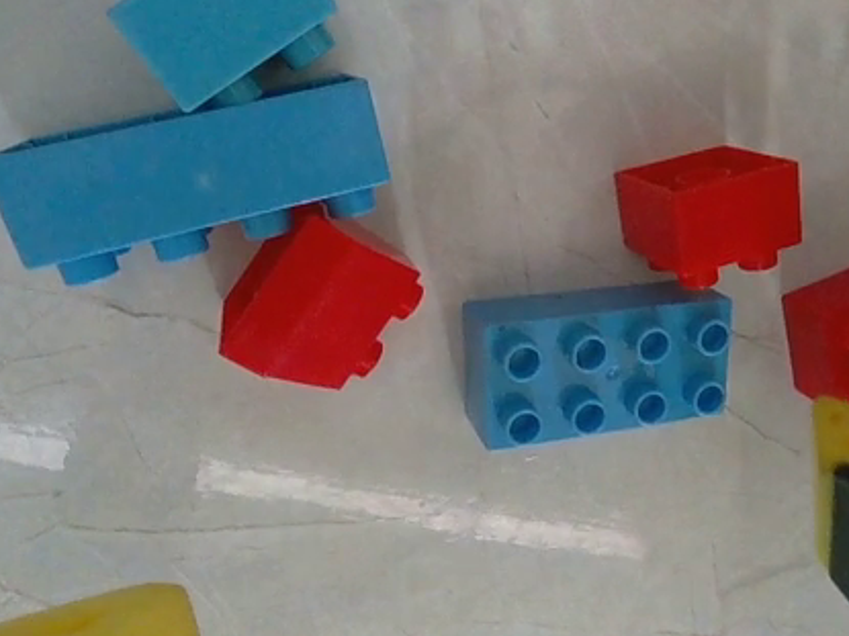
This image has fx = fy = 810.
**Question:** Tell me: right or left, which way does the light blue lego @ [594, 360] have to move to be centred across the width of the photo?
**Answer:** left

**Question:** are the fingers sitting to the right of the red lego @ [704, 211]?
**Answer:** no

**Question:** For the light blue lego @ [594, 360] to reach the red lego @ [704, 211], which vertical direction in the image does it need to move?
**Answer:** up

